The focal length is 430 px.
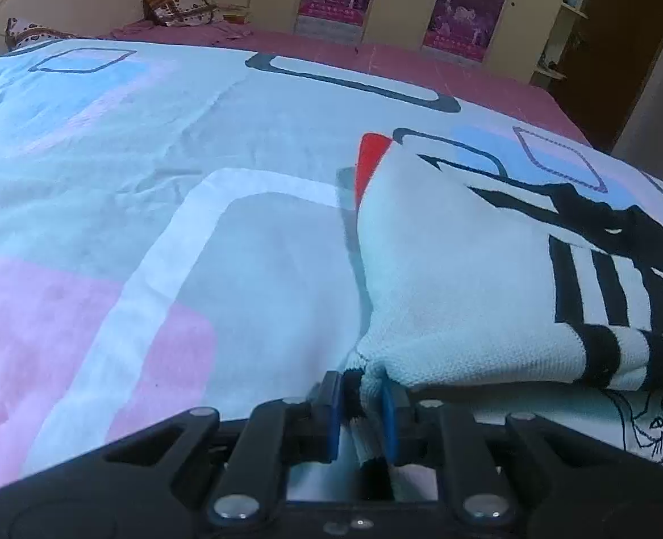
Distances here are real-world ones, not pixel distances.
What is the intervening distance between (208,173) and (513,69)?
8.414 ft

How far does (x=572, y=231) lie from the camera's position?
282 millimetres

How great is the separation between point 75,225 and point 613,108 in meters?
3.587

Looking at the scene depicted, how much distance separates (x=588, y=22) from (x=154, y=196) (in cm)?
322.4

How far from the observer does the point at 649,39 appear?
2.154m

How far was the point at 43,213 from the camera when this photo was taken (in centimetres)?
18.0

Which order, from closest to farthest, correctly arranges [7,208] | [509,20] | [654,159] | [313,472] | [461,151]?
1. [313,472]
2. [7,208]
3. [461,151]
4. [509,20]
5. [654,159]

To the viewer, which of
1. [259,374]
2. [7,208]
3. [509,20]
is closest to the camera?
[259,374]

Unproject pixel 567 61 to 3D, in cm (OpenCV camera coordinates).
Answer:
(165.5, -152.5, 241.5)

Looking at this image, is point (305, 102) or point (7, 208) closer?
point (7, 208)

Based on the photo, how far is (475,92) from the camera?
139.8 centimetres

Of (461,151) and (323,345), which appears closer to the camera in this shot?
(323,345)

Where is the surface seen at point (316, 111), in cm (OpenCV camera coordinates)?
(-1.4, -13.4, 34.3)

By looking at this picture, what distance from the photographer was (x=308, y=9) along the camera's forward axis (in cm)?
204.8

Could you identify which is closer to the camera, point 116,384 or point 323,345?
point 116,384

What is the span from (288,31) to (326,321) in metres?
2.411

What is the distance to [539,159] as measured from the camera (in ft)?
1.284

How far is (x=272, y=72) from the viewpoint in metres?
0.404

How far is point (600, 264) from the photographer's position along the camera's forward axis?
8.96 inches

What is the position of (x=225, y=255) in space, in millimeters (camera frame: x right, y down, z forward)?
(-48, -6, 188)

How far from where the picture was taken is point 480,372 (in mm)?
142

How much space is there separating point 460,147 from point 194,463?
0.345 metres

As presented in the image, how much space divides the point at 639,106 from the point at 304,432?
3.702m
